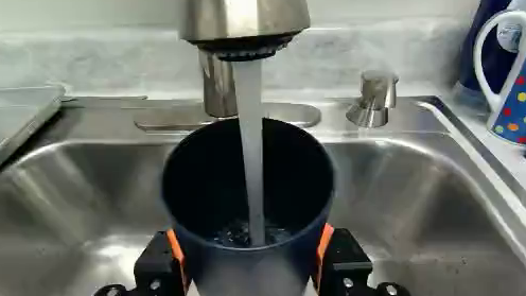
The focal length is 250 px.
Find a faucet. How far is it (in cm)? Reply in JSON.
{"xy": [368, 112], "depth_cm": 32.7}
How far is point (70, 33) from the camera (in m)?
0.372
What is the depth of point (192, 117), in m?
0.351
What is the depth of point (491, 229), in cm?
23.3
